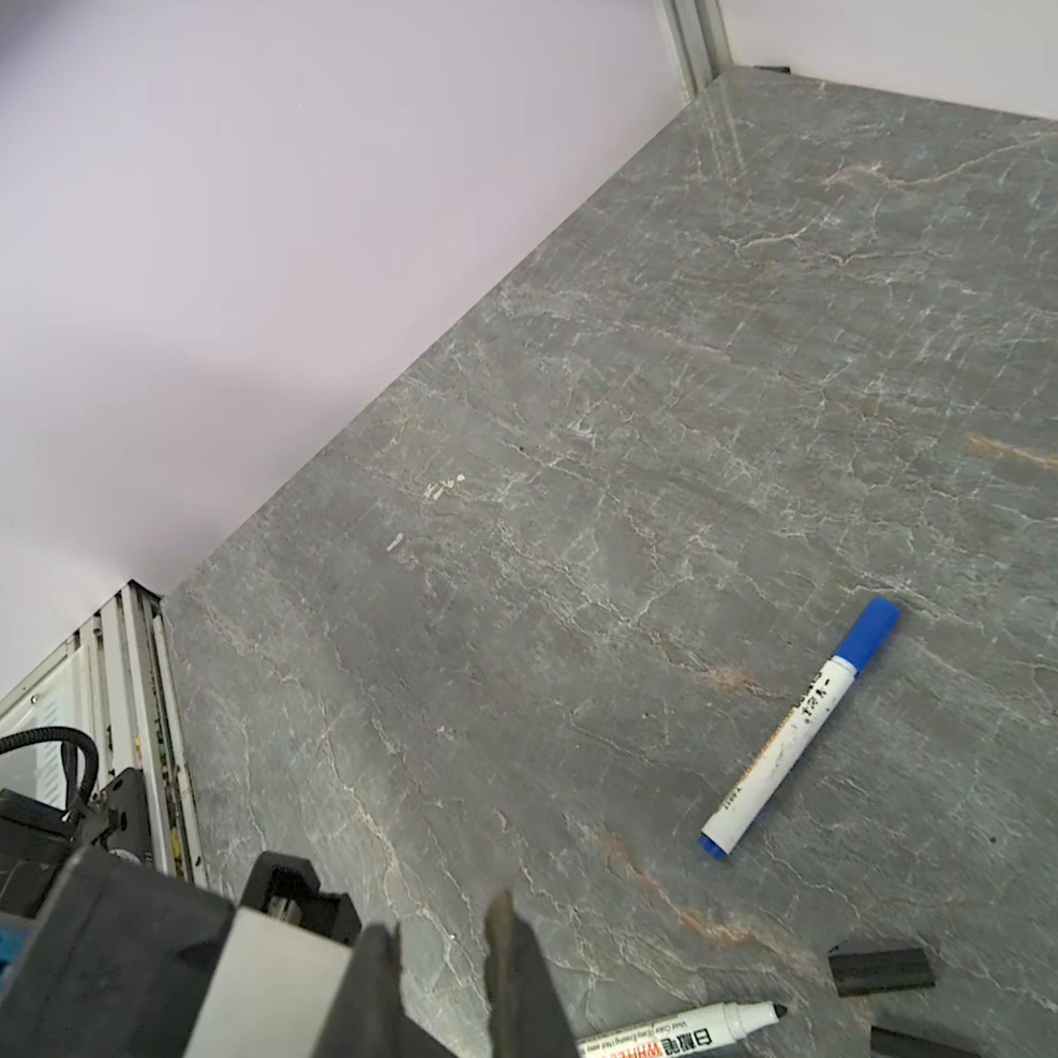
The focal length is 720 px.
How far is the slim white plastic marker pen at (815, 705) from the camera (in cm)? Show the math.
True span ≈ 13.9 cm
Edge pixels: (707, 851), (892, 603)
Span in the image = √((892 − 707)² + (851 − 603)²) = 309 px
Depth = focal length × true span ÷ span in the image = 720 × 13.9 ÷ 309 = 32.4 cm
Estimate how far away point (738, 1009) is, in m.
0.296
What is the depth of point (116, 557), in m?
0.698
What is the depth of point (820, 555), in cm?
38.0
